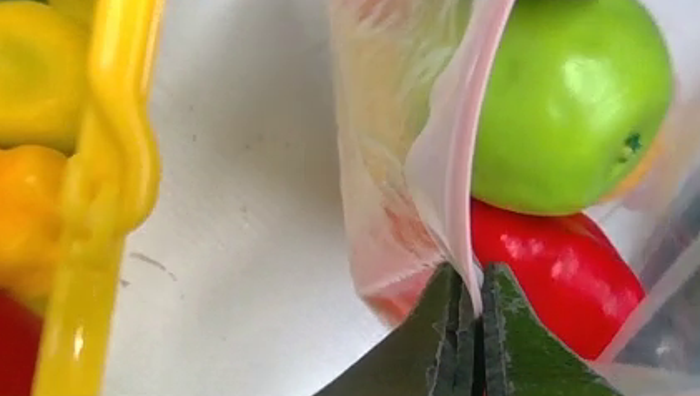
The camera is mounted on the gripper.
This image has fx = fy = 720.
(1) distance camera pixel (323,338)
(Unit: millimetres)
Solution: 430 millimetres
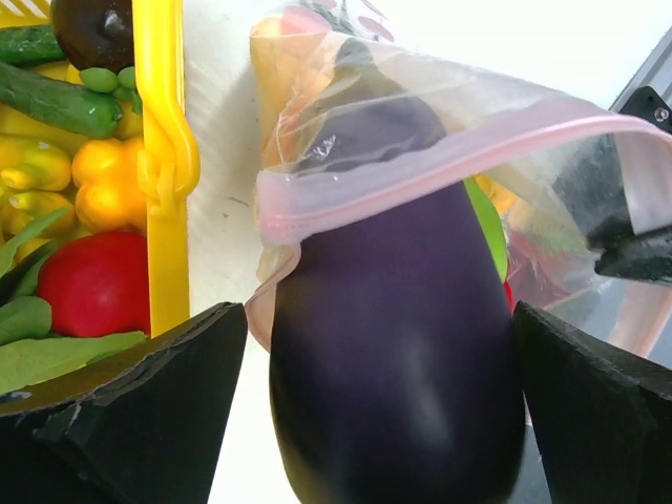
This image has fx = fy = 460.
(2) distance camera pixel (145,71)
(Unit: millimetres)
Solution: 158 millimetres
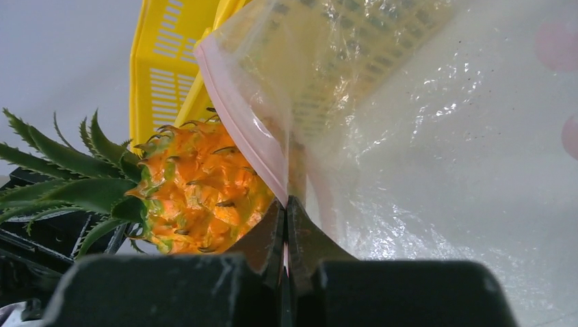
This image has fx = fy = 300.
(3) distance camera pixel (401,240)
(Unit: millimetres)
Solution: 313 millimetres
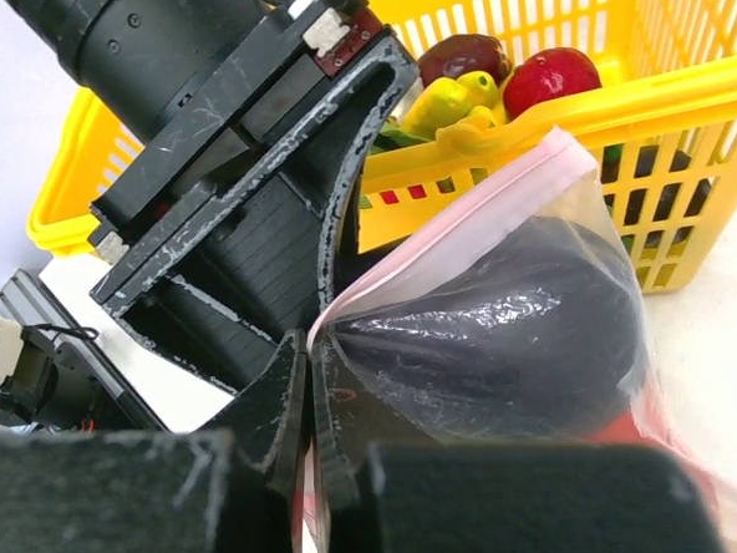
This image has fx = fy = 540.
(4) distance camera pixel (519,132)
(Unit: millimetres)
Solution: 228 millimetres
